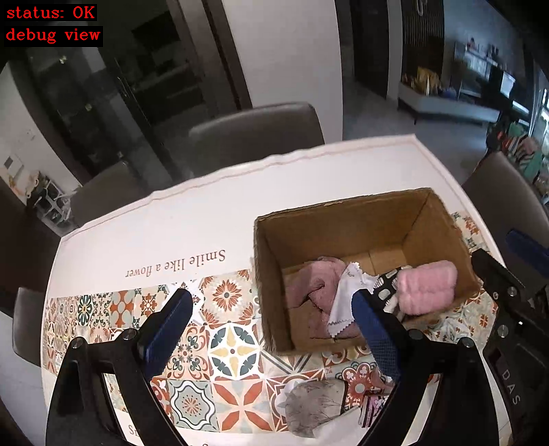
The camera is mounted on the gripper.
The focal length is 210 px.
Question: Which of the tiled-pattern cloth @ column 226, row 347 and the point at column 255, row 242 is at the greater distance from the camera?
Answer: The tiled-pattern cloth @ column 226, row 347 is further.

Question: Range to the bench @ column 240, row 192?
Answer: Looks like 474 millimetres.

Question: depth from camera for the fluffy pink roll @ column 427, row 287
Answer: The camera is 172 millimetres from the fluffy pink roll @ column 427, row 287.

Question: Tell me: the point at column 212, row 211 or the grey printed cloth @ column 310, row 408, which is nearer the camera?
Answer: The grey printed cloth @ column 310, row 408, it seems.

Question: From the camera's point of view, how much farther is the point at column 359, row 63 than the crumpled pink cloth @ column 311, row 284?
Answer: Close to 1857 millimetres.

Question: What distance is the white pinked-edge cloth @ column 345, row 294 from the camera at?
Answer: 262 millimetres from the camera.

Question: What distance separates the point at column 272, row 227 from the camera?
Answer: Roughly 244 millimetres from the viewpoint.

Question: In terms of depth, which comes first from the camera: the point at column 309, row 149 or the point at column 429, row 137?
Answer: The closer one is the point at column 309, row 149.

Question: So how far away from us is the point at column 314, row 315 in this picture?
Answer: 286 millimetres, roughly.

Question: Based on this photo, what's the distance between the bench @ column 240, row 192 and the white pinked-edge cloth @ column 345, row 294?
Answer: Close to 324 millimetres.

